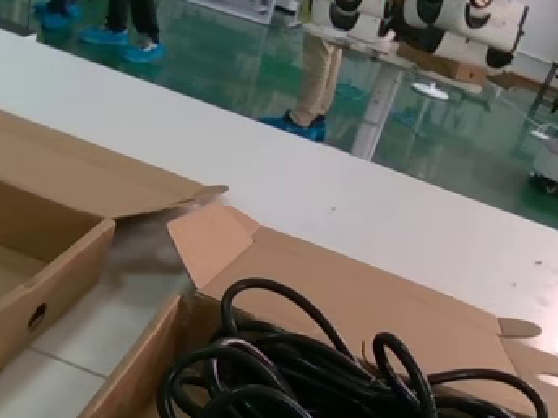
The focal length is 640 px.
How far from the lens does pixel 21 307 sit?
13.55 inches

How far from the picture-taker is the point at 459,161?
3.044 metres

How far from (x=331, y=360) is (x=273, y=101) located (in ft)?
9.282

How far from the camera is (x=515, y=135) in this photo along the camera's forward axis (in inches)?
156.48

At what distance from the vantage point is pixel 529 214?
2575mm

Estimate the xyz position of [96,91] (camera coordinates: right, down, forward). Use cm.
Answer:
(-22.5, -14.4, 81.4)

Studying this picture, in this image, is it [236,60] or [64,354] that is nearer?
[64,354]

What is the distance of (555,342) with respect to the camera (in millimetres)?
539

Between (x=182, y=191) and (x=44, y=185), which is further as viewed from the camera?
(x=182, y=191)

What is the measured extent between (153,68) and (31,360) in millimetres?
2862

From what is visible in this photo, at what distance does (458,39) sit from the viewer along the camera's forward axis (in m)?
1.662

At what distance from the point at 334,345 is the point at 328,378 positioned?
0.093 feet

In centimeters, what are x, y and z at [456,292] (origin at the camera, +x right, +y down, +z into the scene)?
(16.5, 7.8, 57.9)

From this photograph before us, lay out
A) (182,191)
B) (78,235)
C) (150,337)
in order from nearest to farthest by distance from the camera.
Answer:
(150,337)
(78,235)
(182,191)

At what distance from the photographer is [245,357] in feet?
0.979

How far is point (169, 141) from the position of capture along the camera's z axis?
73.0 cm

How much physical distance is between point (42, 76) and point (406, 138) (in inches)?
99.51

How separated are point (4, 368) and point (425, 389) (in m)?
0.233

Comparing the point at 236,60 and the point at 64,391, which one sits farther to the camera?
the point at 236,60

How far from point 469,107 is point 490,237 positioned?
3.950 m

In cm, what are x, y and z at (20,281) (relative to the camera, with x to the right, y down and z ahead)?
(-17.2, 4.9, 42.8)

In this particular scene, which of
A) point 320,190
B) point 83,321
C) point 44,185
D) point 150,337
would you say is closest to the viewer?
point 150,337

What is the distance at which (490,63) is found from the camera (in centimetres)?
171.5
